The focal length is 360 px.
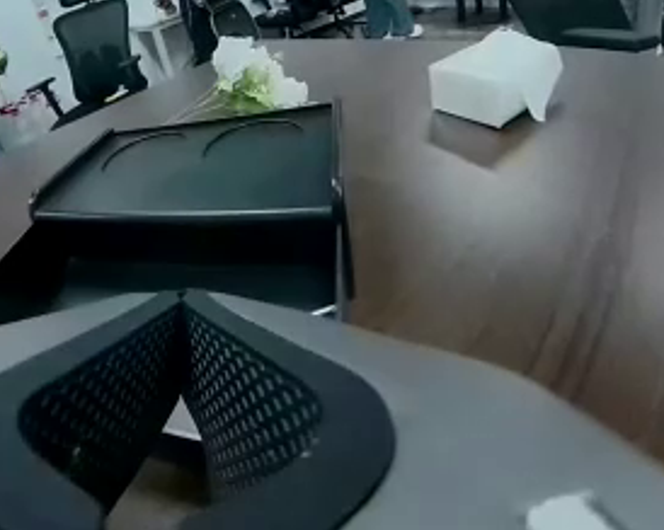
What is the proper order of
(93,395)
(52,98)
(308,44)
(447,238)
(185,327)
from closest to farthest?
1. (93,395)
2. (185,327)
3. (447,238)
4. (308,44)
5. (52,98)

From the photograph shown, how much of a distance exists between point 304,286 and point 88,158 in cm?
23.2

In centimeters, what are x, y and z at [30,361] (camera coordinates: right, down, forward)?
(-5.5, 2.4, 6.0)

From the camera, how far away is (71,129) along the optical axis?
551 mm

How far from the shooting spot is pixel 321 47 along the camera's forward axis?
675 millimetres

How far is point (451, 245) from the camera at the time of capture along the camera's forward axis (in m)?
0.277

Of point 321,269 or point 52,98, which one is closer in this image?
point 321,269

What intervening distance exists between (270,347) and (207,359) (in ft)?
0.072

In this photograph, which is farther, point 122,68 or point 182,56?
point 182,56

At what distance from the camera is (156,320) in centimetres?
9.7

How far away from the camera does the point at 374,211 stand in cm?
31.1

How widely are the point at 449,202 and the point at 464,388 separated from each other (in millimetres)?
246

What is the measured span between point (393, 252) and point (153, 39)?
2.687 m

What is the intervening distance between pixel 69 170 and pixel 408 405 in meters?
0.320

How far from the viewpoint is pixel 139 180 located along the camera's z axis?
25.3 cm

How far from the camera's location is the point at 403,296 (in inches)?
9.96

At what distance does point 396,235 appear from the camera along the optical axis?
0.952 ft

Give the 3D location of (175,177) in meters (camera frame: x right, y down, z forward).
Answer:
(-0.113, -0.060, 0.251)

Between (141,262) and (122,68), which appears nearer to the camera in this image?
(141,262)

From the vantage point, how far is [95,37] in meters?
1.468

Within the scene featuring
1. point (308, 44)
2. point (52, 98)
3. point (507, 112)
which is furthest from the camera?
point (52, 98)

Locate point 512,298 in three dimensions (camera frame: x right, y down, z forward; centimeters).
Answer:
(10.9, 2.5, 24.1)
